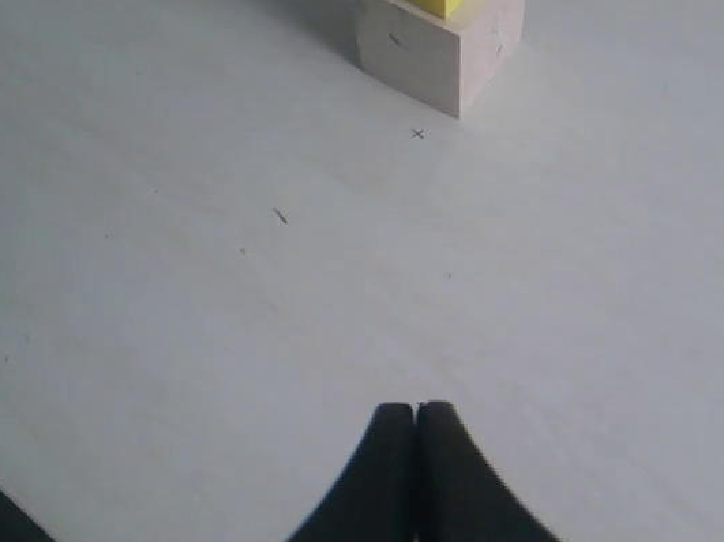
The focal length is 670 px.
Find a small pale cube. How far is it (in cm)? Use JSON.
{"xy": [438, 60], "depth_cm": 41.1}
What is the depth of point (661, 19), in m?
0.473
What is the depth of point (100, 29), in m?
0.510
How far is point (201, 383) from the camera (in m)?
0.391
